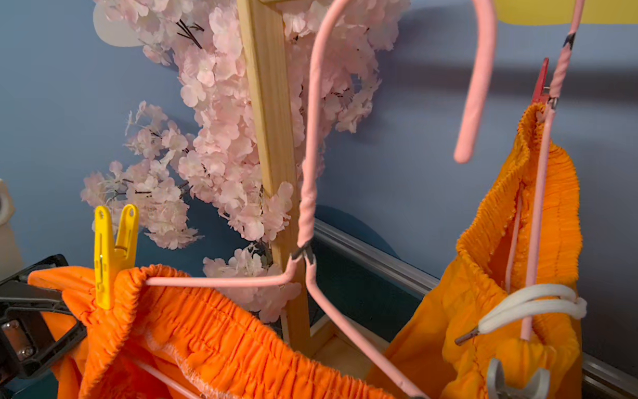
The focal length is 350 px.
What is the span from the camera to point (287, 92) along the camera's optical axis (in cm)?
40.0

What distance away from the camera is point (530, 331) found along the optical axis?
189 mm

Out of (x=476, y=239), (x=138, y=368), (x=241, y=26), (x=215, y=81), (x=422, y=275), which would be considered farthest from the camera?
(x=422, y=275)

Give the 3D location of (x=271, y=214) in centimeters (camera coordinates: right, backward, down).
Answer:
(-5.7, -40.2, 1.7)

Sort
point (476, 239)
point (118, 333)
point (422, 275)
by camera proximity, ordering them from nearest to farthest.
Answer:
point (118, 333), point (476, 239), point (422, 275)

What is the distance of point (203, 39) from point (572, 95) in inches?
17.89

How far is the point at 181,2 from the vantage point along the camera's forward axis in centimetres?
42.6

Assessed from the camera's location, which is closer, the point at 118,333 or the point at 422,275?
the point at 118,333

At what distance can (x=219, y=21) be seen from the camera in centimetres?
38.4

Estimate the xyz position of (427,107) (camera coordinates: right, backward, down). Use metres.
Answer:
(0.174, -0.612, -0.138)

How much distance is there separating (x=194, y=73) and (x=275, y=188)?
6.16 inches

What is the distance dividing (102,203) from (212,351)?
0.497 metres

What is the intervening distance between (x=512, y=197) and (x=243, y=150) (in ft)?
1.018

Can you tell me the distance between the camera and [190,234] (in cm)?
60.5

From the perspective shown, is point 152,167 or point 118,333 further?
point 152,167

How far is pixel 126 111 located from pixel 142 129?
0.137 ft

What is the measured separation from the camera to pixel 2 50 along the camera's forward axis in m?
0.497

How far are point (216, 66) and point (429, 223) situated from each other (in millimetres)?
470

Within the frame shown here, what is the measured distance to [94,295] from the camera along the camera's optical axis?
0.677 feet

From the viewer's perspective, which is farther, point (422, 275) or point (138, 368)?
point (422, 275)

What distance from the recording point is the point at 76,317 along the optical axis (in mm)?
209

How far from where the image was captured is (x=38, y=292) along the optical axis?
0.216 m

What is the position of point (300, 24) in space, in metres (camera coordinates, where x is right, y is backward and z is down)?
(-0.021, -0.358, -0.160)
